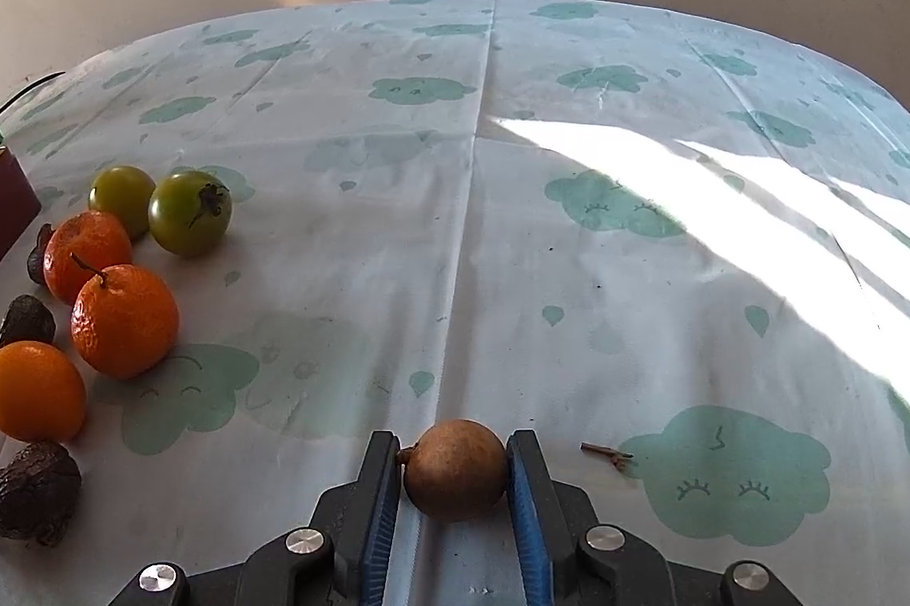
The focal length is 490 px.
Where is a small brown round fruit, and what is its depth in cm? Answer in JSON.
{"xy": [455, 465], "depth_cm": 10.4}
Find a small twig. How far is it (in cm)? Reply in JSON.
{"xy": [611, 455], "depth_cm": 12.7}
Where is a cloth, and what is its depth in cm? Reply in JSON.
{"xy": [682, 243], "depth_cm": 18.0}
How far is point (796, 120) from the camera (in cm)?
26.2
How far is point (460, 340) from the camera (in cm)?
15.5
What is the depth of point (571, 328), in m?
0.156
